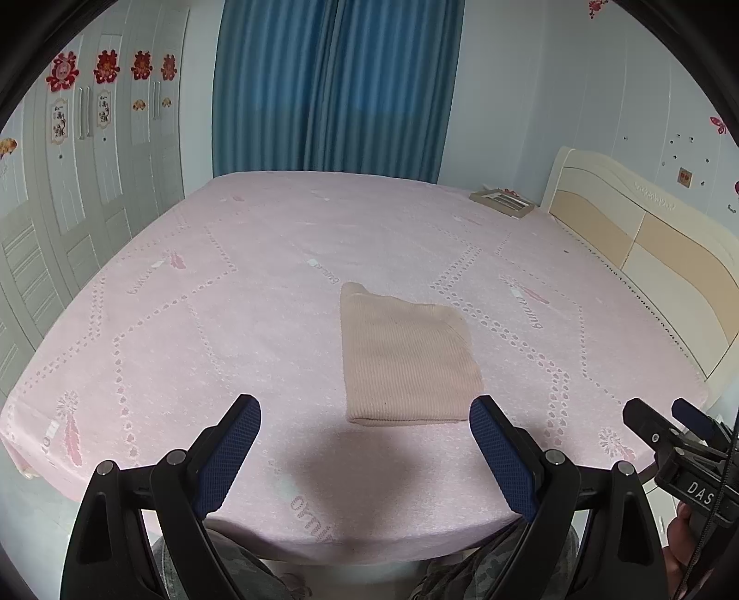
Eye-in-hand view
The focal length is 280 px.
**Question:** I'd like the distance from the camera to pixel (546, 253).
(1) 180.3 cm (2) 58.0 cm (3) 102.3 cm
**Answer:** (3) 102.3 cm

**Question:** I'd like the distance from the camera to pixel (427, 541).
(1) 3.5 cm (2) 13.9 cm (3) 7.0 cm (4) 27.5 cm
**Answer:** (4) 27.5 cm

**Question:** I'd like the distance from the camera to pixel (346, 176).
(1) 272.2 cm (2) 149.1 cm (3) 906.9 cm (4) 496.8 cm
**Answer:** (2) 149.1 cm

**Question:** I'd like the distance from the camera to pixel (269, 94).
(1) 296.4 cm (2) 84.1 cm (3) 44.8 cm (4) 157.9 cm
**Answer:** (4) 157.9 cm

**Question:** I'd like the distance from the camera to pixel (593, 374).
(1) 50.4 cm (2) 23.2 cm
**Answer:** (1) 50.4 cm

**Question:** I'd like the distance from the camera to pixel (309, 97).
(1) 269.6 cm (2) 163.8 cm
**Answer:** (2) 163.8 cm

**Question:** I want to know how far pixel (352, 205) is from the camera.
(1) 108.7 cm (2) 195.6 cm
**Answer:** (1) 108.7 cm

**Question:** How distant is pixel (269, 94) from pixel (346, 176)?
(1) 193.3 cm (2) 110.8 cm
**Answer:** (2) 110.8 cm

